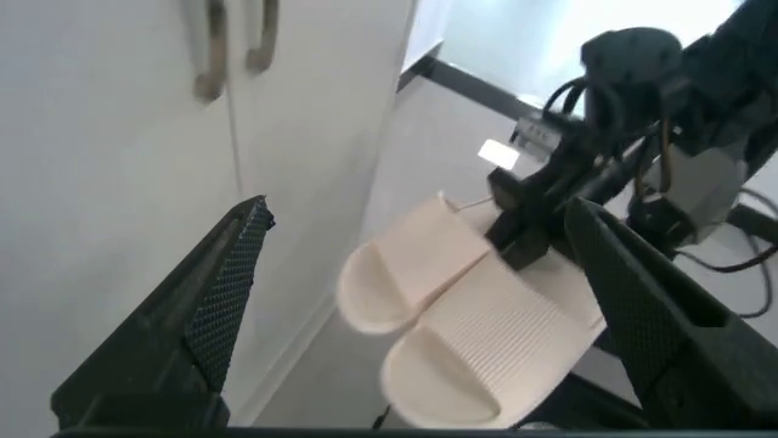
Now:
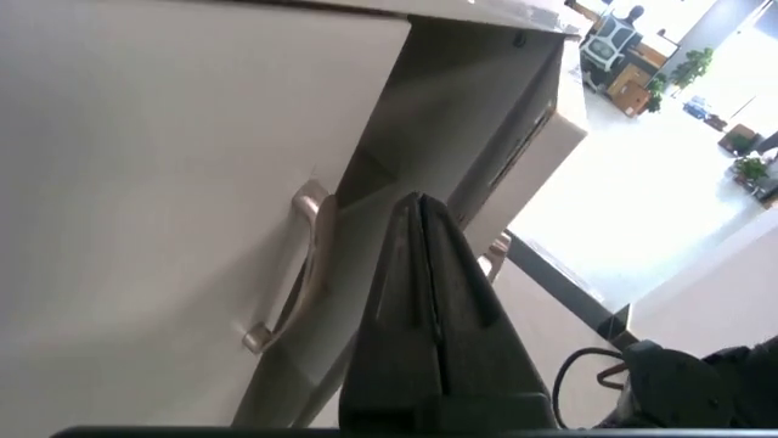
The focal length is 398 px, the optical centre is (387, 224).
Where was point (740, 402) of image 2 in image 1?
[702, 77]
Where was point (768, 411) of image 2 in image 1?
[729, 78]
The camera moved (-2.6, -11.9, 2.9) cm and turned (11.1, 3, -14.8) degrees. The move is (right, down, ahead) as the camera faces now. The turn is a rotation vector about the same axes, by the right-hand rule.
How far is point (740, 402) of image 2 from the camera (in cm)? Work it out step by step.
In image 1: (702, 77)
Lens distortion: small
With the camera's turn undone = (702, 77) rotated by (-11.1, -3, 14.8) degrees = (676, 238)
Disparity in y = 238 - 402 = -164 px
Pixels from centre = 238 - 224 = 14 px
Depth = (focal length * move down - pixels from centre * move ahead) / disparity = (398 * (-11.9) - 14 * 2.9) / (-164) = (-4736.2 - 40.6) / (-164) = -4776.8 / (-164) = 29.1 cm
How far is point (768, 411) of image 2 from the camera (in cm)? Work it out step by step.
In image 1: (729, 78)
Lens distortion: small
With the camera's turn undone = (729, 78) rotated by (-11.1, -3, 14.8) degrees = (700, 245)
Disparity in y = 245 - 411 = -166 px
Pixels from centre = 245 - 224 = 21 px
Depth = (focal length * move down - pixels from centre * move ahead) / disparity = (398 * (-11.9) - 21 * 2.9) / (-166) = (-4736.2 - 60.9) / (-166) = -4797.1 / (-166) = 28.9 cm
